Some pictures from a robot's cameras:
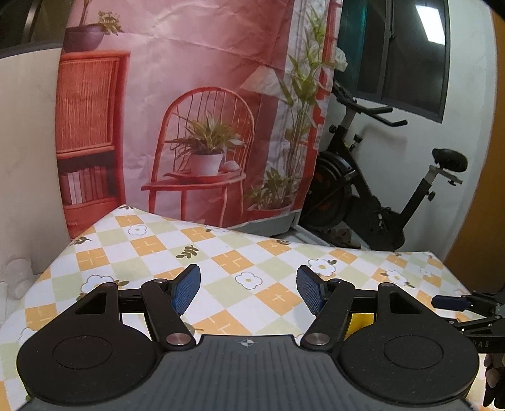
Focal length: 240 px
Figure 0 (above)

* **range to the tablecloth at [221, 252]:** 43.8 centimetres
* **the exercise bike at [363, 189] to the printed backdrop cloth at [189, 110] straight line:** 100.5 centimetres
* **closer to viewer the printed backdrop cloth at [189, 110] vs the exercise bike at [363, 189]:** the printed backdrop cloth
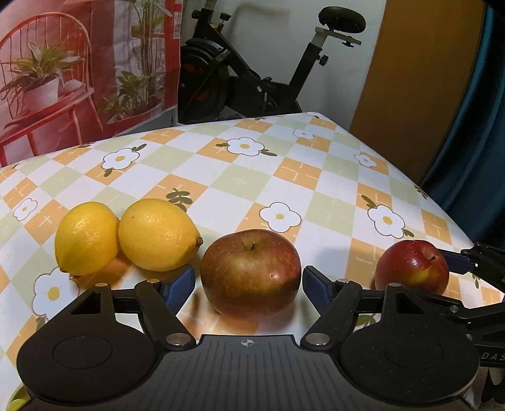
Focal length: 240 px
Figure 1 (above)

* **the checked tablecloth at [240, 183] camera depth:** 27.6 centimetres
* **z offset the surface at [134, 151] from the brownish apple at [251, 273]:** 18.1 centimetres
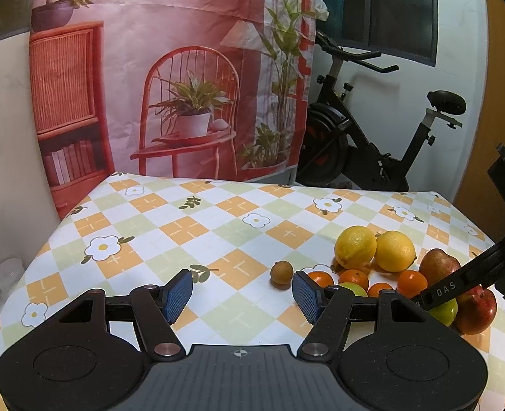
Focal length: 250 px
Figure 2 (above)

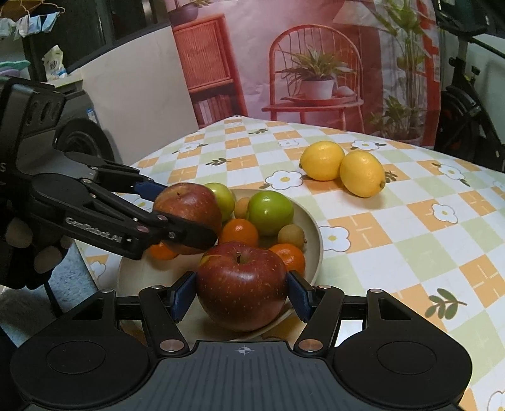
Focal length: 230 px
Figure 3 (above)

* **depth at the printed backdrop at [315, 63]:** 76.9 centimetres
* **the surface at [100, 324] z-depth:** 6.0 centimetres
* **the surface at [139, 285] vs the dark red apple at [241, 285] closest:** the dark red apple at [241, 285]
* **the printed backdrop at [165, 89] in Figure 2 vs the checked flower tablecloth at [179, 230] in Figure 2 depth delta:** 35.5 centimetres
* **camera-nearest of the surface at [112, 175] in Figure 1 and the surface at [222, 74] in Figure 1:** the surface at [112, 175] in Figure 1
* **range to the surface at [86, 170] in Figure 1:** 26.7 centimetres
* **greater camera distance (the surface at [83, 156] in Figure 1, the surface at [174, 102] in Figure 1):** the surface at [174, 102] in Figure 1
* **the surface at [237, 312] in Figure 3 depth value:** 11.7 centimetres
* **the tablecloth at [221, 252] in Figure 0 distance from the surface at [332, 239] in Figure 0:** 117.3 centimetres
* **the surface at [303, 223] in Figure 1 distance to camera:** 24.1 centimetres
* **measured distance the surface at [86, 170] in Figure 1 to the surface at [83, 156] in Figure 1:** 4.8 centimetres
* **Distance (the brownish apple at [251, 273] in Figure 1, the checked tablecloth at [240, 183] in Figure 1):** 16.6 centimetres
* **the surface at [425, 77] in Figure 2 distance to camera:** 105.6 centimetres
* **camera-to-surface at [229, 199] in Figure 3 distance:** 25.3 centimetres
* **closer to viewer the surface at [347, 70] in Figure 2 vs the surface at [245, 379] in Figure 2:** the surface at [245, 379] in Figure 2
